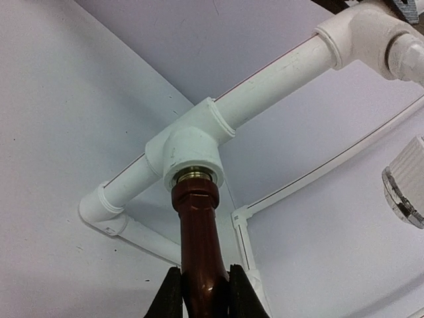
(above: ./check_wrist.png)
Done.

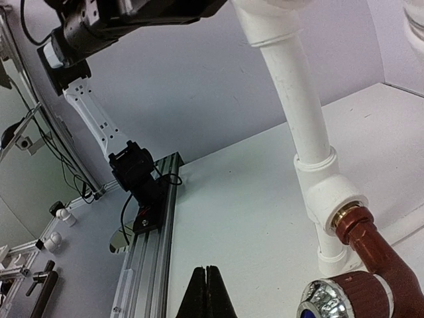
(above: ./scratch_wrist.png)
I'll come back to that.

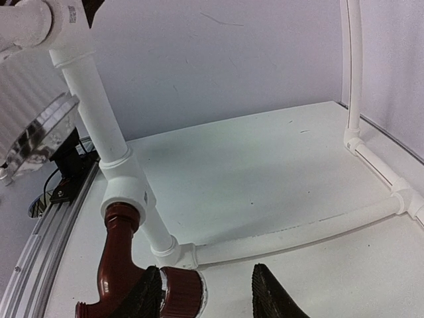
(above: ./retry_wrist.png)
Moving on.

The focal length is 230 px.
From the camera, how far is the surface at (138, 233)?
approx. 34.4 centimeters
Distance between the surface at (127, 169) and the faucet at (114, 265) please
approx. 8.1 centimeters
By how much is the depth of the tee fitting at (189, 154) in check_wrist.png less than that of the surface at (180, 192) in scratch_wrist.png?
42.5 centimeters
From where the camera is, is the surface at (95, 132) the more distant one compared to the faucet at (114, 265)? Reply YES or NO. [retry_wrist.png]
YES
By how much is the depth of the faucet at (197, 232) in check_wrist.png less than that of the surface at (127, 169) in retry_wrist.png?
8.0 centimeters
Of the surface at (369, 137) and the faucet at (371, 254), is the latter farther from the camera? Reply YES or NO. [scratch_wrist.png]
NO
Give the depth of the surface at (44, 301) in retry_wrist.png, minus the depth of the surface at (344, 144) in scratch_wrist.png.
-19.3 centimeters
